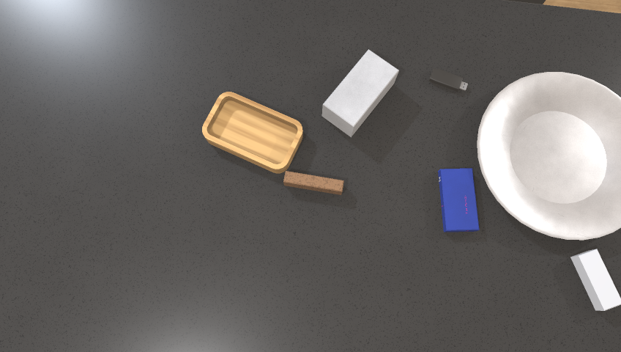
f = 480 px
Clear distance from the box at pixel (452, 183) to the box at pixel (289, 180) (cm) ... 9.4 centimeters
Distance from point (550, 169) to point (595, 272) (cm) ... 10.2 centimeters
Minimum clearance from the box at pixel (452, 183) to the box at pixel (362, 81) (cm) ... 8.8 centimeters
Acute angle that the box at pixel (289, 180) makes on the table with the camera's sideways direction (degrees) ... 10°
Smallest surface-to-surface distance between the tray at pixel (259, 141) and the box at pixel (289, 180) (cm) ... 0.4 centimeters
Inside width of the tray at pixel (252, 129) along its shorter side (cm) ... 4.4 centimeters
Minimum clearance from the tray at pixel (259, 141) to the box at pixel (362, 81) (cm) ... 2.5 centimeters
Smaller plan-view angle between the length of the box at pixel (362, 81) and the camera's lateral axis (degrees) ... 52°
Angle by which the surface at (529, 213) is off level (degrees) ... 19°
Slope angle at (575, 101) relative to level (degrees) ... 23°
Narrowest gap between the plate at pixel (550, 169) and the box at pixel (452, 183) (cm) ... 0.9 centimeters
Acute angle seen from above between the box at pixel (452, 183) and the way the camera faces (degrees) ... 2°
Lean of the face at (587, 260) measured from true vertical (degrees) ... 90°
